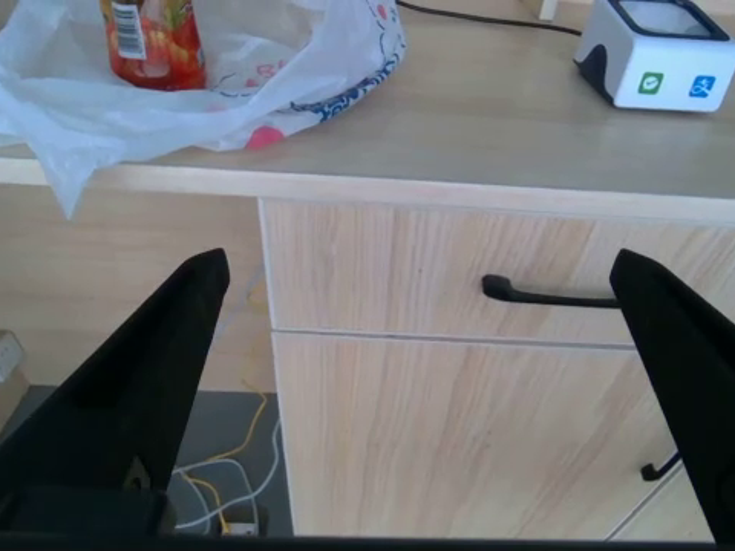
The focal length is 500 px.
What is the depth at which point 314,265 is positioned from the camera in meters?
0.384

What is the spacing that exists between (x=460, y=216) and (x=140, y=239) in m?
0.809

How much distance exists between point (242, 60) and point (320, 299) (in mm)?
218

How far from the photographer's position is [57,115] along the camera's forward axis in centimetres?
28.8

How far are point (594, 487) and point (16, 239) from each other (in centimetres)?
108.4

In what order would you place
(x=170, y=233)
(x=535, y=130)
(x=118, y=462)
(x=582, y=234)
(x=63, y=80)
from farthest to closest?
1. (x=170, y=233)
2. (x=535, y=130)
3. (x=582, y=234)
4. (x=63, y=80)
5. (x=118, y=462)

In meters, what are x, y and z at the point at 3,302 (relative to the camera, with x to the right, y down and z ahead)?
(-0.777, 0.058, 1.106)

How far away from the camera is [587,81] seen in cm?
48.2

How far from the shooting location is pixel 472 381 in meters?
0.475

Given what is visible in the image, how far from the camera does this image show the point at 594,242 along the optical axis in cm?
36.4

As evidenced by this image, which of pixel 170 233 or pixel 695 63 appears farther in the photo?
pixel 170 233

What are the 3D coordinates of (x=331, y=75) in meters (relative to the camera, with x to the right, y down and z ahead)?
(-0.025, -0.142, 0.363)

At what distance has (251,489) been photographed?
3.711ft

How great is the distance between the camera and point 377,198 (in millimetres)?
338

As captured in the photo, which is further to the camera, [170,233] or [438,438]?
[170,233]

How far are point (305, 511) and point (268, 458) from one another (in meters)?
0.541

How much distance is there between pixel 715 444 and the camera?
8.8 cm
